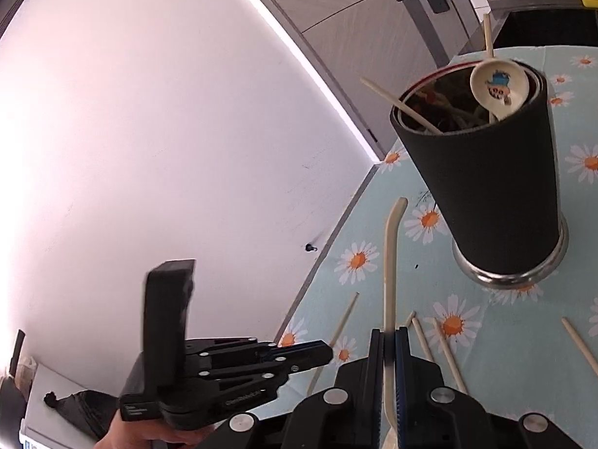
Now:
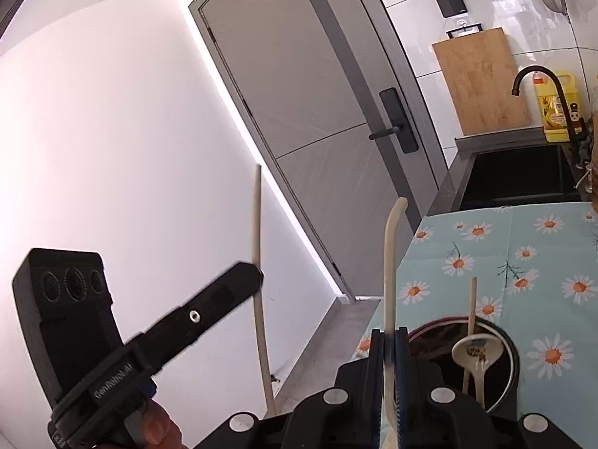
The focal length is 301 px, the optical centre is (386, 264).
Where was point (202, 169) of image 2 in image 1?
[225, 53]
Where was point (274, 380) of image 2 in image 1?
[310, 249]
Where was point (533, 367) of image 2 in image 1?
[573, 170]
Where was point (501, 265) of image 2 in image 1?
hidden
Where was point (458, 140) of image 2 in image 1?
[491, 0]
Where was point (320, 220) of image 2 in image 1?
[353, 87]
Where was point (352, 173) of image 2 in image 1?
[382, 37]
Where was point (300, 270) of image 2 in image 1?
[335, 138]
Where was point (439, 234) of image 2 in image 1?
hidden
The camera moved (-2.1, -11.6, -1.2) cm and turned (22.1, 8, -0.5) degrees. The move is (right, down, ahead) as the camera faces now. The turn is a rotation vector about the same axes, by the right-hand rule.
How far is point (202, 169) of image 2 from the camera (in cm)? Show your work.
In image 1: (225, 53)
Lens distortion: too large to triangulate
Depth ≈ 119.7 cm
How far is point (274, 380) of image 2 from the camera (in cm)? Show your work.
In image 1: (310, 249)
Lens distortion: too large to triangulate
Depth ≈ 150.9 cm
